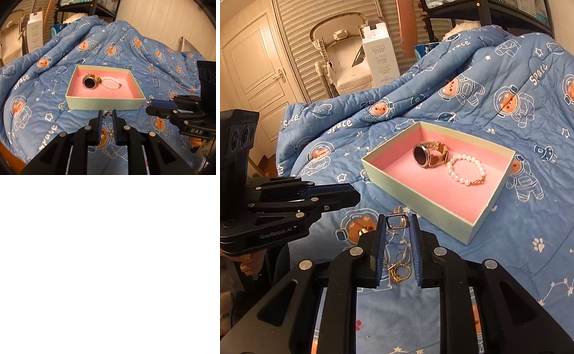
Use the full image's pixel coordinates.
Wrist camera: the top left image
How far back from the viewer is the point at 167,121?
22.4 centimetres

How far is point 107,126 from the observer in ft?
0.594

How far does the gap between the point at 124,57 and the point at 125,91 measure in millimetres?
246

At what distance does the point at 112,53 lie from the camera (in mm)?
401

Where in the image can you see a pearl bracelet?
(111, 83)

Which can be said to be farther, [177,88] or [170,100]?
[177,88]

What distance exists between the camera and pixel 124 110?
227mm

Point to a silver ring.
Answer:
(144, 104)

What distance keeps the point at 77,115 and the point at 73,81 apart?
0.106m

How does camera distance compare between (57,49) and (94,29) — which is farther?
(94,29)

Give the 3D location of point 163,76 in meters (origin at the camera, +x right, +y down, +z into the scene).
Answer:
(0.388, -0.097, 0.479)

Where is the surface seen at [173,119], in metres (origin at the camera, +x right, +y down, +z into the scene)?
(0.094, 0.042, 0.086)

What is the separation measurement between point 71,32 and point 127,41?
328 mm

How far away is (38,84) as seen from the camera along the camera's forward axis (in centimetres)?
20.9

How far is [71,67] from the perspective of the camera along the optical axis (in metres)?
0.321

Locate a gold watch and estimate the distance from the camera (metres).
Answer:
(90, 82), 0.246 metres

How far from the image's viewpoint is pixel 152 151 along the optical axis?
4.6 centimetres

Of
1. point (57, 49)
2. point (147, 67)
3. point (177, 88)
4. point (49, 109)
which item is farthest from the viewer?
point (147, 67)

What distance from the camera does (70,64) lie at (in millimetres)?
330
